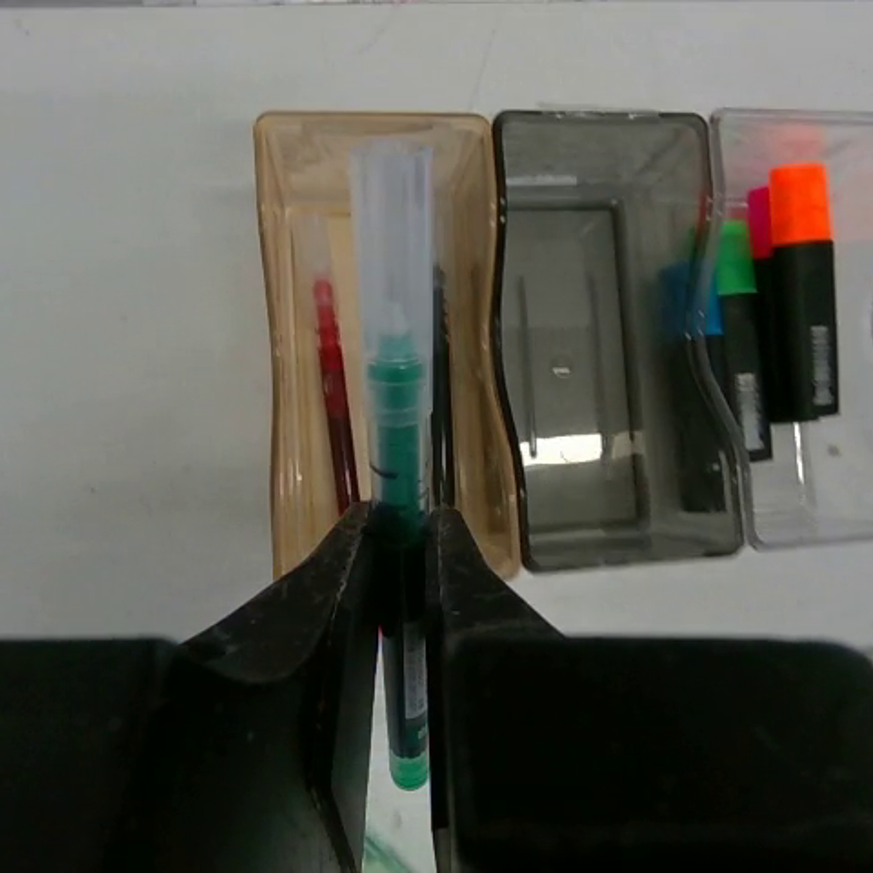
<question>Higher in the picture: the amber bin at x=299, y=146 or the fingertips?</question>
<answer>the amber bin at x=299, y=146</answer>
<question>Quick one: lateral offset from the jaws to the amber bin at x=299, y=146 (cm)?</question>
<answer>left by 4.4 centimetres</answer>
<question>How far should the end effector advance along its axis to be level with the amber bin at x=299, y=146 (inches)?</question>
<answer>about 6.3 inches</answer>
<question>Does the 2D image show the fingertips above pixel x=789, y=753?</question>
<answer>yes</answer>
